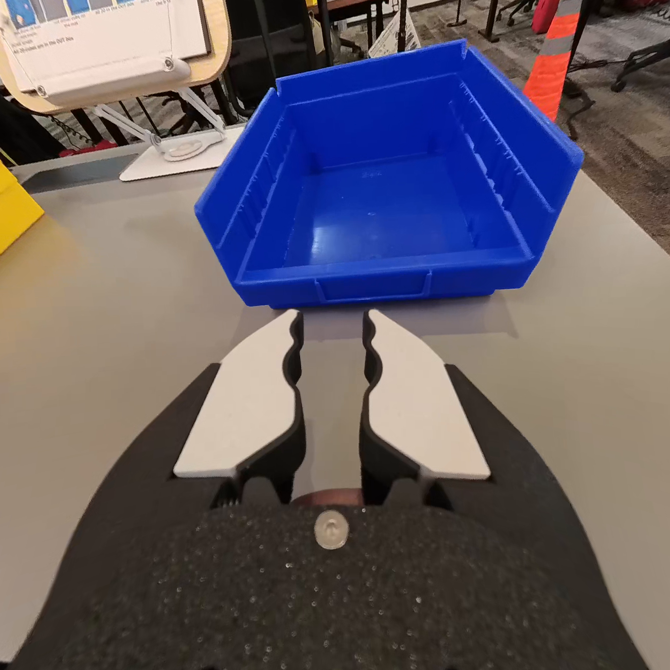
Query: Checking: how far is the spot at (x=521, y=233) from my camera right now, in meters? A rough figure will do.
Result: 0.18 meters
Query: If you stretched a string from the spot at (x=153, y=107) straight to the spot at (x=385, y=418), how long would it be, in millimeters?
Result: 5087 millimeters
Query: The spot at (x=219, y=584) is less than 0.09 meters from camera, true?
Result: yep
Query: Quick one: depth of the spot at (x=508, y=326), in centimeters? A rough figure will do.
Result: 20 centimeters
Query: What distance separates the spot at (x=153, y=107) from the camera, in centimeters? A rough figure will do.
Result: 356 centimeters
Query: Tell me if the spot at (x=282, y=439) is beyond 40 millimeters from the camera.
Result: yep
